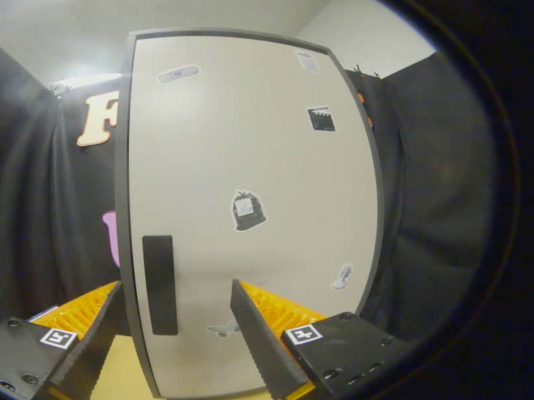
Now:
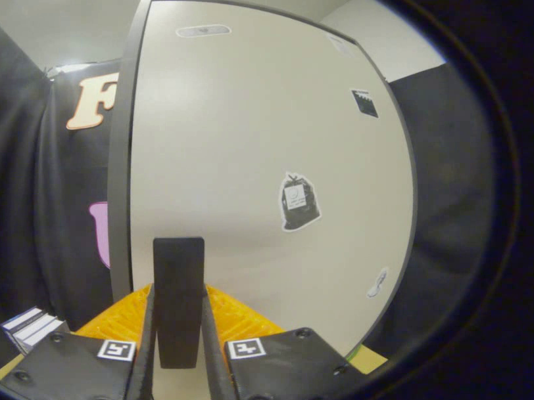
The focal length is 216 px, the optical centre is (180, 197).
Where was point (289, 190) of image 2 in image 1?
[238, 202]
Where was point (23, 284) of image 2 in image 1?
[43, 286]
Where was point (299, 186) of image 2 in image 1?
[247, 199]
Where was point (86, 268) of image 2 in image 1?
[100, 271]
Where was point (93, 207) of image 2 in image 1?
[105, 216]
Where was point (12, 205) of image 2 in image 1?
[31, 216]
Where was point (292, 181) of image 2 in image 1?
[241, 196]
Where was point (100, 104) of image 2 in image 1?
[107, 121]
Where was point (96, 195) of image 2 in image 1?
[107, 205]
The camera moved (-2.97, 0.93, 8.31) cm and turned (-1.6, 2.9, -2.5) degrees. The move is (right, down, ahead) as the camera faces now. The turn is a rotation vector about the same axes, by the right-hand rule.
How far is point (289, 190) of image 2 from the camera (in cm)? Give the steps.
Same point in image 1: (238, 202)
Lens distortion: too large to triangulate
Depth: about 14.7 cm
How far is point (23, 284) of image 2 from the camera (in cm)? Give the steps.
Same point in image 1: (43, 286)
Lens distortion: too large to triangulate
Depth: about 63.1 cm
